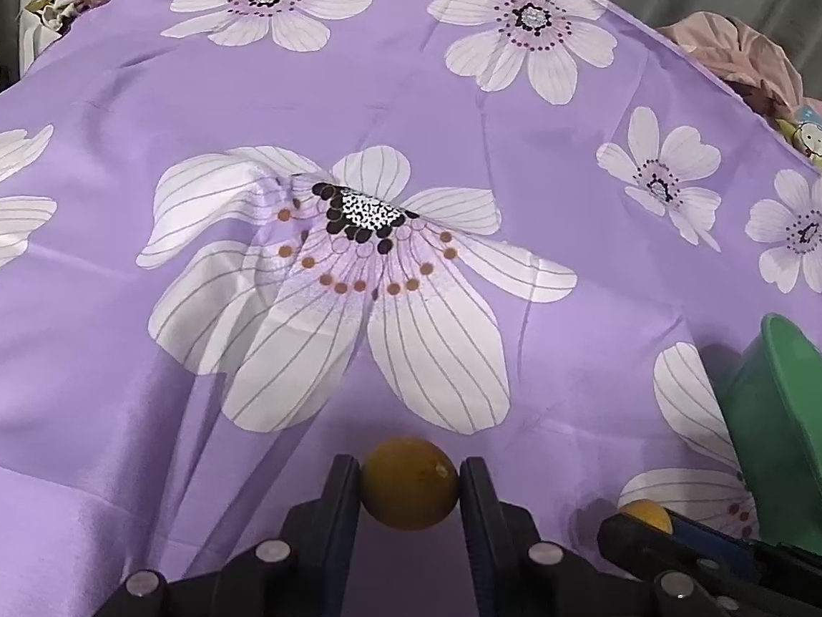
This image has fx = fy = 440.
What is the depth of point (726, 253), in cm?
51.1
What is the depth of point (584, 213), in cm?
35.2
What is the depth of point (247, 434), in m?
0.144
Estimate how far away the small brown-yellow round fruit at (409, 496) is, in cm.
12.0
